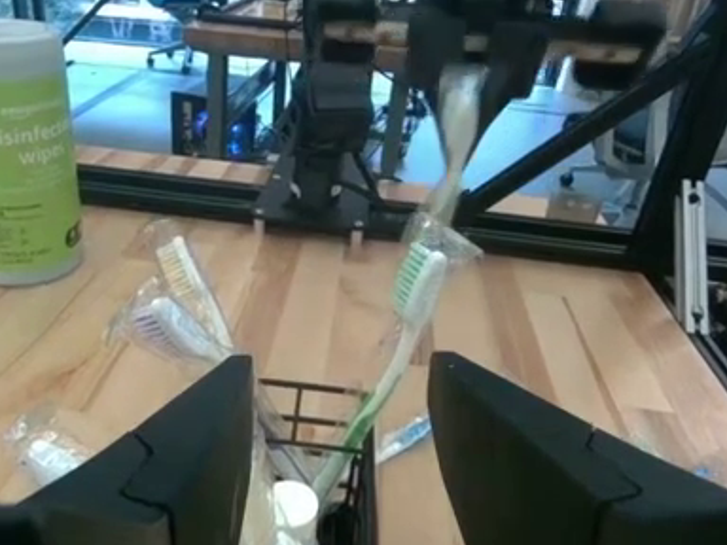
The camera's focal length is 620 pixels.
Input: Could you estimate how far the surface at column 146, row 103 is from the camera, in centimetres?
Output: Approximately 359 cm
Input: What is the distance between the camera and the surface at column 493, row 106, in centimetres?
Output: Approximately 33 cm
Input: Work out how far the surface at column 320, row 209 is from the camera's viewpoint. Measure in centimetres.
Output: Approximately 68 cm
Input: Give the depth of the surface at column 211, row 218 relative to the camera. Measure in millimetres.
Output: Approximately 689 mm
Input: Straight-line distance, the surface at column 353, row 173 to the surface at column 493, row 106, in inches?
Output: Approximately 15 in
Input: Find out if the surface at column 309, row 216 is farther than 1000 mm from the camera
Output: No
